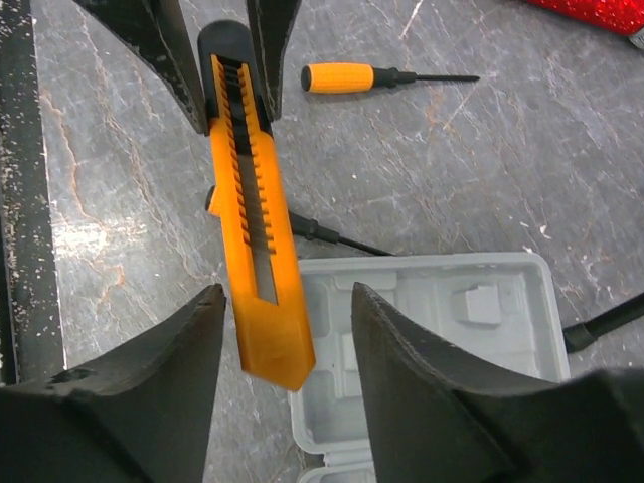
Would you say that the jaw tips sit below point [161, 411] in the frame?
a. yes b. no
b. no
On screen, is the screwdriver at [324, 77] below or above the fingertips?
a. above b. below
a. above
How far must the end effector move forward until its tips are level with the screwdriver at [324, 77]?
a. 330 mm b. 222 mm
b. 222 mm
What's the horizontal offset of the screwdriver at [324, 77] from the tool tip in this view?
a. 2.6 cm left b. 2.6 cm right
b. 2.6 cm right
